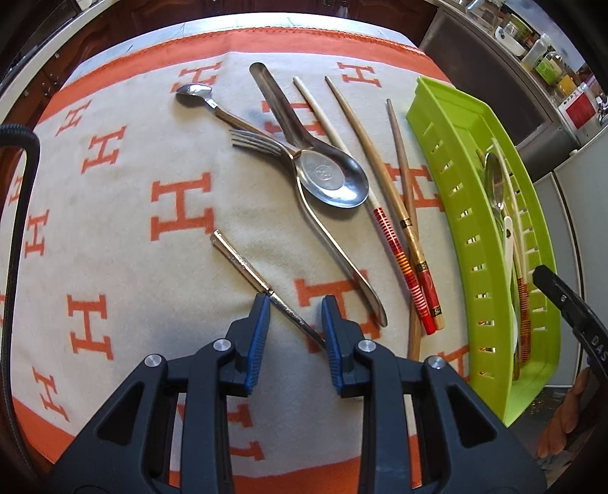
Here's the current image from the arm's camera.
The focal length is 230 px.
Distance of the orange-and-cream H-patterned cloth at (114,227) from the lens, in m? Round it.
0.12 m from the camera.
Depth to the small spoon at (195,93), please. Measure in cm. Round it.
15 cm or so.
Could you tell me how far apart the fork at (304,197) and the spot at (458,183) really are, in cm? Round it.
It's about 11 cm.
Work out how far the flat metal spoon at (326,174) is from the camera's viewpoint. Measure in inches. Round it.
The depth is 5 in.
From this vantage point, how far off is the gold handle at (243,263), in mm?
124 mm.
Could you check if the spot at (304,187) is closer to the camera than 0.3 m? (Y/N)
Y
